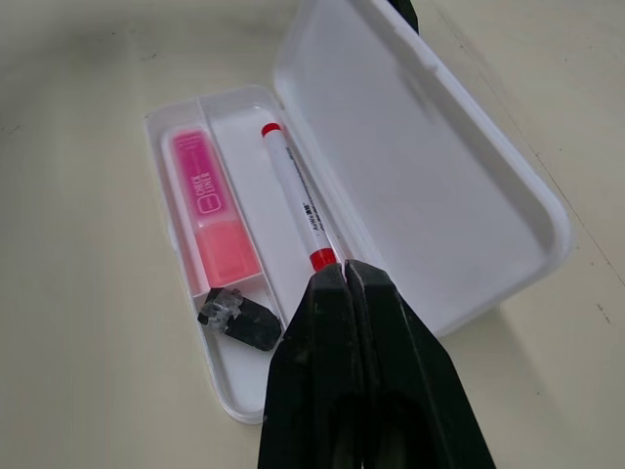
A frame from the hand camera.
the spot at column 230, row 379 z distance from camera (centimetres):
18
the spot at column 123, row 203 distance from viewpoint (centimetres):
22
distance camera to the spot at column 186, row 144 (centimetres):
23
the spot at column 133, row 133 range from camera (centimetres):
25
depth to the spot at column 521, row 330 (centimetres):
20
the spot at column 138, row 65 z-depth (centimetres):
30
